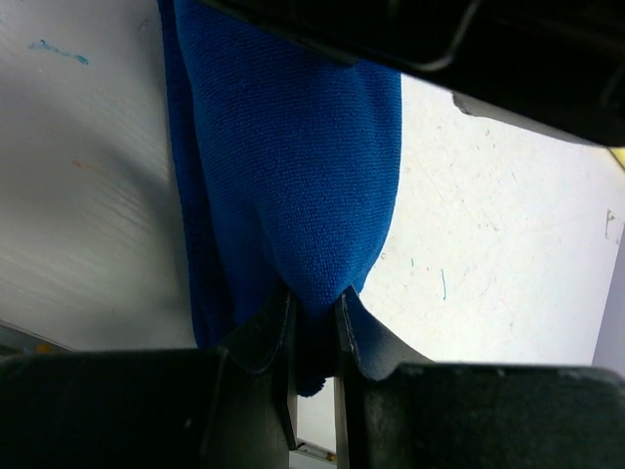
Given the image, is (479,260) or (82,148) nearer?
(82,148)

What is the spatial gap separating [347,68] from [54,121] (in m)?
0.098

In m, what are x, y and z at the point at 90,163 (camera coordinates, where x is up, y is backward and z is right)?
(0.027, -0.134, -0.081)

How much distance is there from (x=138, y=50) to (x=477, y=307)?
0.300 meters

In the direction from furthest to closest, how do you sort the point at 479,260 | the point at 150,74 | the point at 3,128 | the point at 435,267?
the point at 479,260 > the point at 435,267 > the point at 150,74 > the point at 3,128

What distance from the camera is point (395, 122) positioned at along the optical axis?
0.406ft

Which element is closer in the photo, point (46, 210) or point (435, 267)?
point (46, 210)

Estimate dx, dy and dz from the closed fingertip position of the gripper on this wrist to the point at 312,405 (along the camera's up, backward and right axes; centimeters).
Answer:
(-7.3, -6.1, -0.3)

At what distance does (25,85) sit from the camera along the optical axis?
12.1 cm

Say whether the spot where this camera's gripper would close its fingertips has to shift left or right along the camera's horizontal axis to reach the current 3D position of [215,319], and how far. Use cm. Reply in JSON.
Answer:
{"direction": "left", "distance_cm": 4.1}

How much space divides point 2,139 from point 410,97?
0.213 meters

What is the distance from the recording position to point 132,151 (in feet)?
0.468

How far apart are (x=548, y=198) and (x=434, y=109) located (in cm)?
23.0

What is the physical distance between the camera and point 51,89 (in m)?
0.125

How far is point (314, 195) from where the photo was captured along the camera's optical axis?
114 mm

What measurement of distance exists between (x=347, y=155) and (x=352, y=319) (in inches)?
1.92

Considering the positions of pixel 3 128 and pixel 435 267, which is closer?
pixel 3 128

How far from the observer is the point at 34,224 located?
4.91 inches

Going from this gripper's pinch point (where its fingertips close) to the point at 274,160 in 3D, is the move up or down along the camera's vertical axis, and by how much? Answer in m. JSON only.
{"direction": "up", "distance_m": 0.042}

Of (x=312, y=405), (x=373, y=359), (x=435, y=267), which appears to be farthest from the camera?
(x=435, y=267)

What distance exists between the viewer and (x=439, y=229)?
0.919 ft

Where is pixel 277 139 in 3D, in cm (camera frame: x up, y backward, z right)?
(3.0, -11.5, -1.3)

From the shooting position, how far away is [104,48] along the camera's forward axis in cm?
13.4

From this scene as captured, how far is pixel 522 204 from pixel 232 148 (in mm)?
340

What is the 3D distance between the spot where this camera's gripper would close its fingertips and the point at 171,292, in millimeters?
59

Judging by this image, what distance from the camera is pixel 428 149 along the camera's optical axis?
0.867 feet

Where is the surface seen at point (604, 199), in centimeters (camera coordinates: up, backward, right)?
(6.0, -56.1, 41.9)
